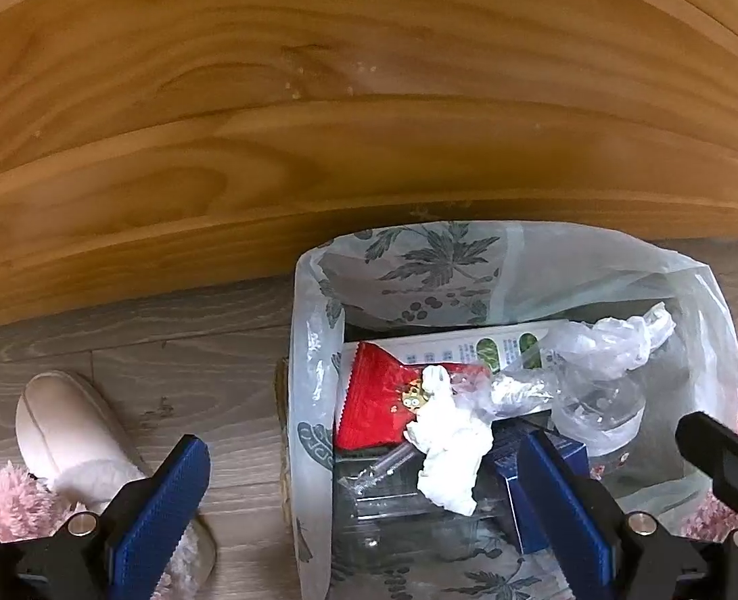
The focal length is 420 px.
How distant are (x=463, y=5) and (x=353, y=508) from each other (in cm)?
24.9

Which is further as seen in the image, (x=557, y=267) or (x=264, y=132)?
(x=557, y=267)

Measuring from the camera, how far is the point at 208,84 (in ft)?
0.365

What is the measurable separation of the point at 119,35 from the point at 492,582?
297 mm

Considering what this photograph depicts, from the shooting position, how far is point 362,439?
0.847 ft

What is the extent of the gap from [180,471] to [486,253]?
0.562ft

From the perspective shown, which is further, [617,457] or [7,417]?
[7,417]

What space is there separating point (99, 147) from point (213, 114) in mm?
46

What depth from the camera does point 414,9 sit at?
0.320 ft

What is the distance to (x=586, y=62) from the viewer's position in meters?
0.122

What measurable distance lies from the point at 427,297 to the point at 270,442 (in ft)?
0.681

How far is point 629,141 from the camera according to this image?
180mm

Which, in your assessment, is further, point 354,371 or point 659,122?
point 354,371

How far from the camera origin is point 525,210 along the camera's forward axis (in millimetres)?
260

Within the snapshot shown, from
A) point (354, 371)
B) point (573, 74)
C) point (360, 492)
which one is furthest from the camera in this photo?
point (354, 371)

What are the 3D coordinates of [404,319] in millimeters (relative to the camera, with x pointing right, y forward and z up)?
(23, 274, -13)

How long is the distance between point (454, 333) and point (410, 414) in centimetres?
7.2

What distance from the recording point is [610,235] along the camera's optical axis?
7.97 inches

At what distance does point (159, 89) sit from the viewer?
10.7 cm

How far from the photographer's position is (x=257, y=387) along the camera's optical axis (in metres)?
0.362

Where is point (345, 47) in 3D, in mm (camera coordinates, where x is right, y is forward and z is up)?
(-7, 110, 77)

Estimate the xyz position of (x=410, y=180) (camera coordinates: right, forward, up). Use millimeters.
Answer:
(21, 204, 60)

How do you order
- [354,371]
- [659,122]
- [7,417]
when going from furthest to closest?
1. [7,417]
2. [354,371]
3. [659,122]
